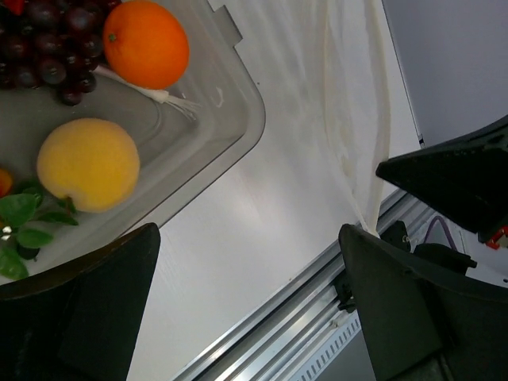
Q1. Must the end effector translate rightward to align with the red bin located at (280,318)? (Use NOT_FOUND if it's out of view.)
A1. NOT_FOUND

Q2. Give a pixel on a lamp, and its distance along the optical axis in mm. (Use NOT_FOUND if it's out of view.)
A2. NOT_FOUND

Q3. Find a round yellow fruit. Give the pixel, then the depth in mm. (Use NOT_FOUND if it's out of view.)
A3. (90,164), 243 millimetres

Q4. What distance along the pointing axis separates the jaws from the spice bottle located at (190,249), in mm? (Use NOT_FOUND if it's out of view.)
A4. NOT_FOUND

